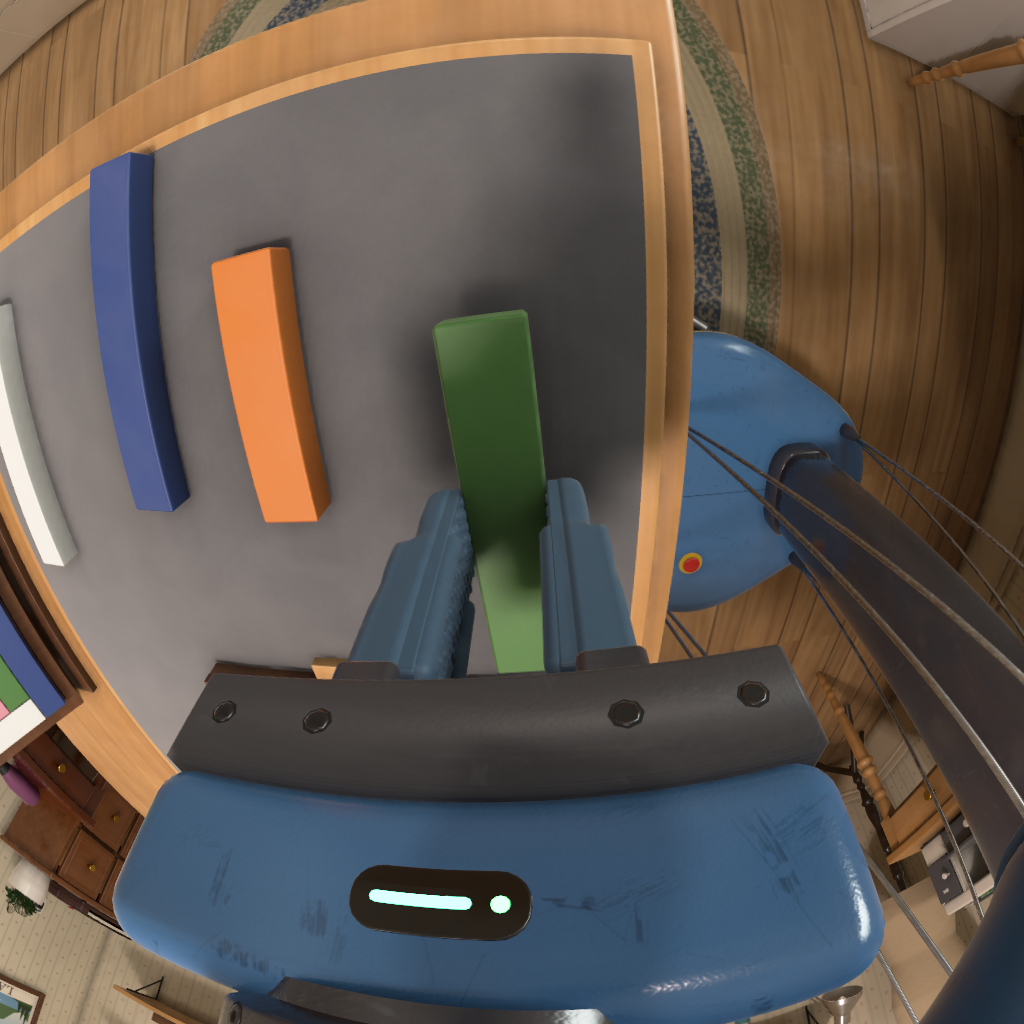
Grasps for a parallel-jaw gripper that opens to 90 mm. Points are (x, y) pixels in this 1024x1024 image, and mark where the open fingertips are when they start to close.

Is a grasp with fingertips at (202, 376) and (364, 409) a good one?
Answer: Yes

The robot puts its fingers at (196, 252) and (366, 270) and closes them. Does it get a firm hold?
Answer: No

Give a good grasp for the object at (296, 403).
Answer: [[226, 394], [332, 379]]

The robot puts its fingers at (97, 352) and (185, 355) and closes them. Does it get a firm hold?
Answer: Yes

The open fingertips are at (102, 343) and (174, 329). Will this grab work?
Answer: Yes

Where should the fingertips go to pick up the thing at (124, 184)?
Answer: [[95, 368], [190, 323]]

